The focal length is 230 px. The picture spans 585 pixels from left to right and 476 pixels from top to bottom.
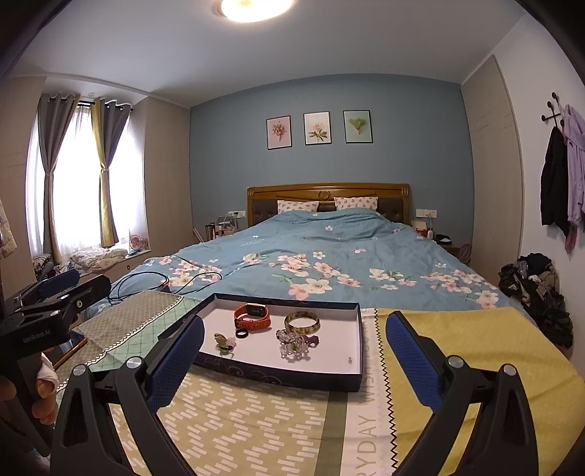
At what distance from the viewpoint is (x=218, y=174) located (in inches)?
105.76

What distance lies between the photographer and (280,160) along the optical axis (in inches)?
96.00

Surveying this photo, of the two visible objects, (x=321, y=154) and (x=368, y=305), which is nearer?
(x=368, y=305)

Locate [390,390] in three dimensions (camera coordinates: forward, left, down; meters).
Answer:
(0.219, -0.118, 0.167)

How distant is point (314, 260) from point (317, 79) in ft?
7.76

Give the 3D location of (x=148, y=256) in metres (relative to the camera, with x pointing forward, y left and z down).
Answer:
(2.213, 1.680, 0.033)

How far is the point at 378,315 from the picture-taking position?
1.268ft

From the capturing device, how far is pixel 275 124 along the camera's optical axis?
2.34 metres

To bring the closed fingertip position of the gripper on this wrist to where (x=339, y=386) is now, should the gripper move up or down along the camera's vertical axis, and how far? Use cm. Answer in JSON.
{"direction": "down", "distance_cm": 12.0}

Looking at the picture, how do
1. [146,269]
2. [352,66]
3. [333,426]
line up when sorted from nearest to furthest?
[333,426]
[146,269]
[352,66]

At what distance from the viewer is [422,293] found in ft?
2.11

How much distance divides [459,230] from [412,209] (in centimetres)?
65.3

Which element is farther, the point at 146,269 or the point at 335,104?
the point at 335,104

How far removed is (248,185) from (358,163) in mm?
1309

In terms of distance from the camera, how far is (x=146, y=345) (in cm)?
30.6

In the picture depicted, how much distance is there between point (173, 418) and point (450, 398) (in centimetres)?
26.9

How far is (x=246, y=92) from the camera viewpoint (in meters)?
2.32

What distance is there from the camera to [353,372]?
0.857 ft

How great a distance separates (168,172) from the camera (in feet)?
7.87

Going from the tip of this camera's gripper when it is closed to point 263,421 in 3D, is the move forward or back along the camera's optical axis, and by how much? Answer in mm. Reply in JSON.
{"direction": "forward", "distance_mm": 62}

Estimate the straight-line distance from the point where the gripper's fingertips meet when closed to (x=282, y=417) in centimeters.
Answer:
15.7

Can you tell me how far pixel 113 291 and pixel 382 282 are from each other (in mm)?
1173

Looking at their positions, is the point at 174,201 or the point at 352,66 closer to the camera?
the point at 352,66

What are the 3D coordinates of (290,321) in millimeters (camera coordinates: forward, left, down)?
(399, 6, 124)

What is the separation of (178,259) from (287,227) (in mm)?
1006

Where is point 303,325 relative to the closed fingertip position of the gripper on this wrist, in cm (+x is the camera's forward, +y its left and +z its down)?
(25.6, -1.6, 9.0)

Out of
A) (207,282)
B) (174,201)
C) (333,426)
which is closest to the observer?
(333,426)
